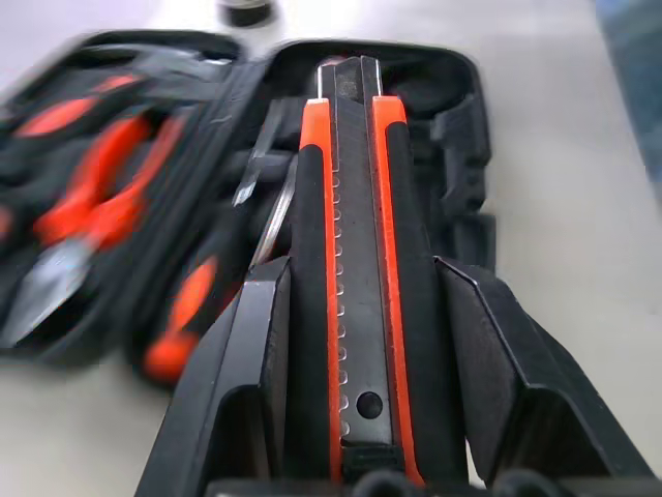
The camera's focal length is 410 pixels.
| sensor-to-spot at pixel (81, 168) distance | 22.3 cm |
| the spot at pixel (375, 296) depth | 8.6 cm |
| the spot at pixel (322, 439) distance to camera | 7.1 cm |
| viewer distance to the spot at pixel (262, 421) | 6.0 cm |
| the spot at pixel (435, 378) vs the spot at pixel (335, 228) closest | the spot at pixel (435, 378) |
